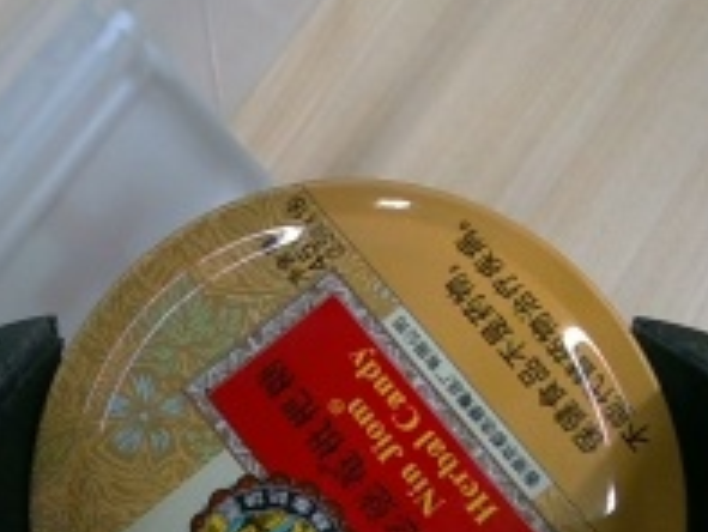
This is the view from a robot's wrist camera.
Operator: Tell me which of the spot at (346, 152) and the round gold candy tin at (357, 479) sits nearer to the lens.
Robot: Pretty sure it's the round gold candy tin at (357, 479).
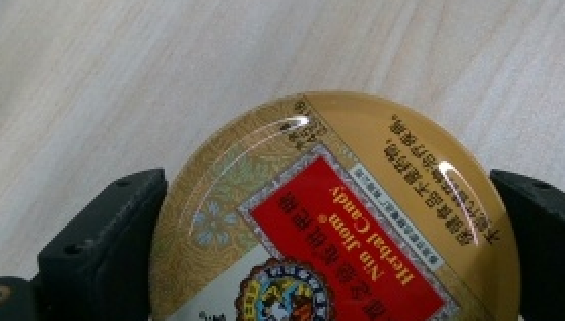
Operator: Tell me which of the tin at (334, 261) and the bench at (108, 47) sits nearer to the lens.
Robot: Pretty sure it's the tin.
